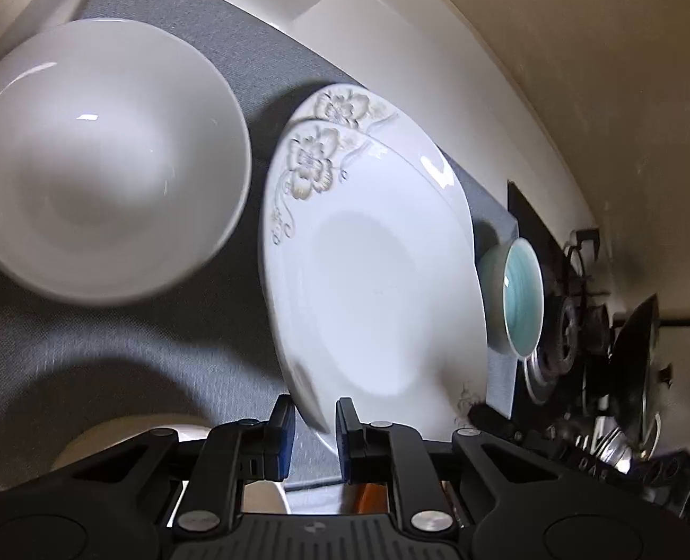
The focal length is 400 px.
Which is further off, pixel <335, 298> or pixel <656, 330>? That's pixel <656, 330>.
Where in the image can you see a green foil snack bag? I can't find the green foil snack bag in this picture.
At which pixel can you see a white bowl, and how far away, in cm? <102, 164>, 15.6 cm
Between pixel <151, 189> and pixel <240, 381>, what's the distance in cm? Roughly 10.7 cm in a straight line.
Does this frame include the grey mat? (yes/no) yes
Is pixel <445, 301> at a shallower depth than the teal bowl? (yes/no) yes
